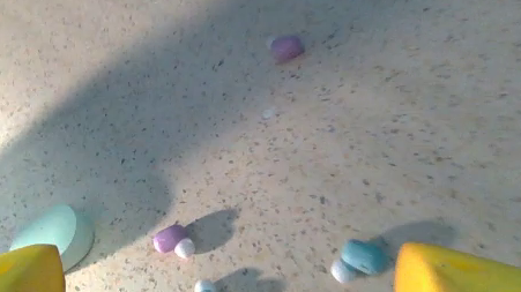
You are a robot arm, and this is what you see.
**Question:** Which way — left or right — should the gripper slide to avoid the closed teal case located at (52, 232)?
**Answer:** Right.

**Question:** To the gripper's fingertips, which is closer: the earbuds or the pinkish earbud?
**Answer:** The earbuds.

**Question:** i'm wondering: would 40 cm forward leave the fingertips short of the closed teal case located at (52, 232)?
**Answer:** No.

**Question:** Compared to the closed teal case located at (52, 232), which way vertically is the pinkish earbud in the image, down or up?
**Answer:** Up.

